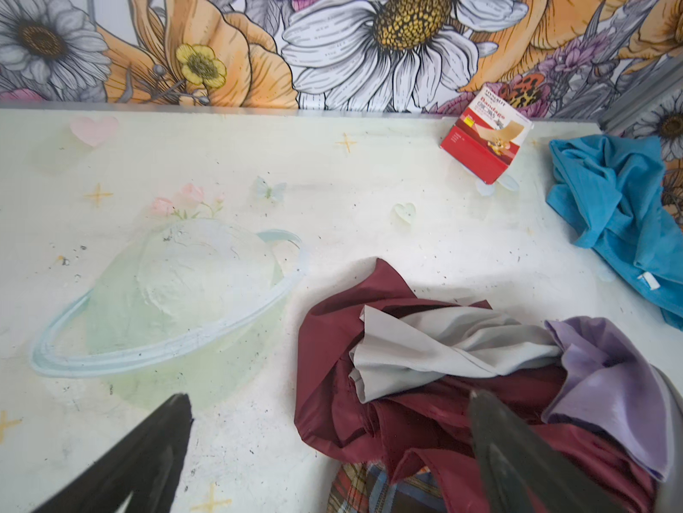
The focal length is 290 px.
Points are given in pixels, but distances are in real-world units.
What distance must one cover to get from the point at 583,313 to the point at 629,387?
21.2 centimetres

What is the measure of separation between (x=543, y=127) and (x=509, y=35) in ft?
0.714

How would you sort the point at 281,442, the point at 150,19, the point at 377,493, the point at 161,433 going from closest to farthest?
the point at 161,433, the point at 377,493, the point at 281,442, the point at 150,19

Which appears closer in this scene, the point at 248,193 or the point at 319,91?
the point at 248,193

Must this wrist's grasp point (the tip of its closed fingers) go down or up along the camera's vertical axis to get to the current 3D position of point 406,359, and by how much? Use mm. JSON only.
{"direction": "down", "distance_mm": 33}

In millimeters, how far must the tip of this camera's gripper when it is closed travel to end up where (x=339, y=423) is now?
196

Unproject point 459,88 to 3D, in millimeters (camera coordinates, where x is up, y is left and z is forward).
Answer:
(275, -206, 501)

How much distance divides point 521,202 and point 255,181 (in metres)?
0.428

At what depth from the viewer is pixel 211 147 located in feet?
1.251

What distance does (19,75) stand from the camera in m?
0.337

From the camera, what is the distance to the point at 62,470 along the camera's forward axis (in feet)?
0.775

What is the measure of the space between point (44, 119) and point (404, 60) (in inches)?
19.22

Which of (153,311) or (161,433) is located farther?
(153,311)

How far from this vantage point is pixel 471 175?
48.0 centimetres

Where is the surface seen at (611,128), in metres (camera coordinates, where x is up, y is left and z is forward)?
(0.269, -0.609, 0.661)

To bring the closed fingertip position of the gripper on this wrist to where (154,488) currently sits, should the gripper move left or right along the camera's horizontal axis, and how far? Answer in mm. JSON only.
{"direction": "left", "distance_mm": 47}

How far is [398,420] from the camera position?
9.17 inches

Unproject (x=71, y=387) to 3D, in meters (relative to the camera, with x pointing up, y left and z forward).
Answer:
(-0.111, 0.245, 0.256)

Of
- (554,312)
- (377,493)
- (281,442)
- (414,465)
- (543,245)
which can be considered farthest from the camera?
(543,245)

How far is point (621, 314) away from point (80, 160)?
0.765 meters

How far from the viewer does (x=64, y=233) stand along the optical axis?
0.299 metres

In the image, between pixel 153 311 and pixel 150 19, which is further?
pixel 150 19

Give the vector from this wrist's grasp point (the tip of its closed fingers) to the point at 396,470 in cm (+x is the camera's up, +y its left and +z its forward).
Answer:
(-8.7, -4.1, 10.6)

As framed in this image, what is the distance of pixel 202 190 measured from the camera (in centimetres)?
35.6

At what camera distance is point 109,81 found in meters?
0.368

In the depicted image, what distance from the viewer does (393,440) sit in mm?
224

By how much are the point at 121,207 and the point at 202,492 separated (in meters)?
0.289
